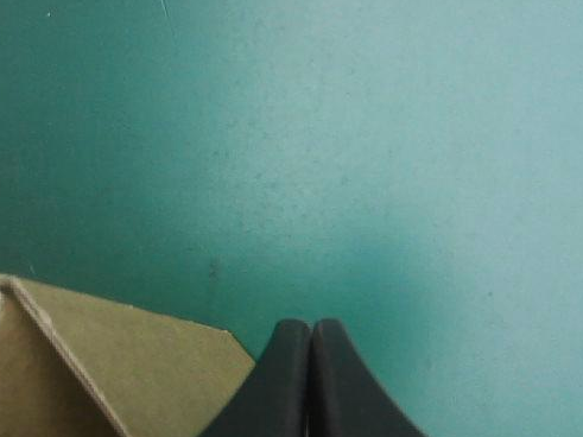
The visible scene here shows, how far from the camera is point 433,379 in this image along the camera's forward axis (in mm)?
281

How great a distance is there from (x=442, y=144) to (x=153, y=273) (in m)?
0.159

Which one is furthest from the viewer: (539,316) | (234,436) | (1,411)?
(539,316)

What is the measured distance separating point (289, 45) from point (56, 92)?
0.126 m

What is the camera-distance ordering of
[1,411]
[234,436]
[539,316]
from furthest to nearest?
[539,316] > [1,411] > [234,436]

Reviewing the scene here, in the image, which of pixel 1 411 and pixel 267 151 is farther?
pixel 267 151

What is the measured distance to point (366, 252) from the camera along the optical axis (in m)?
0.288

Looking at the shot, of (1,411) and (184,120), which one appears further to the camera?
(184,120)

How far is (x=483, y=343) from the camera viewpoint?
27.9cm

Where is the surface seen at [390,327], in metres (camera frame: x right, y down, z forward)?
(0.048, 0.053, 0.285)

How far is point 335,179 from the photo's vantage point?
29.3 cm

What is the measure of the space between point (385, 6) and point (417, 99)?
50 millimetres

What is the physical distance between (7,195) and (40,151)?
0.029 m

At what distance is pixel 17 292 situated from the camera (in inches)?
5.13

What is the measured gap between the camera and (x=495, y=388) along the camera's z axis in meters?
0.277

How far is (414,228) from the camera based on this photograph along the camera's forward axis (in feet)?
0.939

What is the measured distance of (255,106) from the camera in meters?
0.300

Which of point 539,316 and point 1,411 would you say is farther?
point 539,316

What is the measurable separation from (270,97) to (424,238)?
0.105 metres

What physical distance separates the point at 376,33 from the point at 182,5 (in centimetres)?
10.3

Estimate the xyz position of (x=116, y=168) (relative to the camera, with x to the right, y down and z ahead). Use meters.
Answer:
(-0.091, -0.026, 0.308)

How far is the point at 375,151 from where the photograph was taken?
0.291 m

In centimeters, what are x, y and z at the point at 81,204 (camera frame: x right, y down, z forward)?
(-11.0, -0.7, 30.9)
